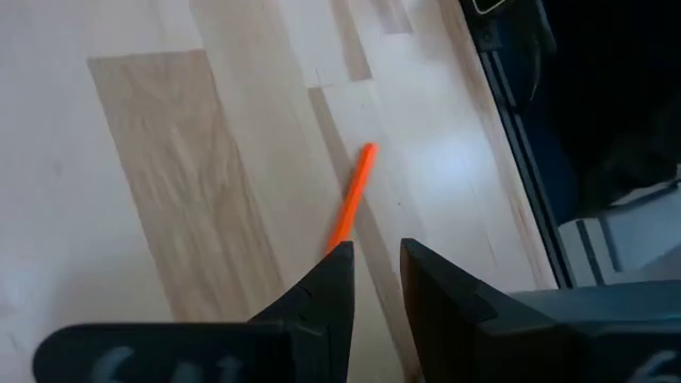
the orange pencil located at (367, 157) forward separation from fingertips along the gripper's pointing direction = 89 millimeters.
